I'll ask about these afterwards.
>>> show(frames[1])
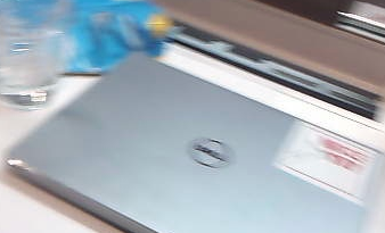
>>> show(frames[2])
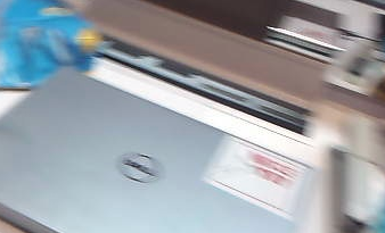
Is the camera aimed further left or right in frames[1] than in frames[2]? left
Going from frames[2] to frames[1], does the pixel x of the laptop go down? no
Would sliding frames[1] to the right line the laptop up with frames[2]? no
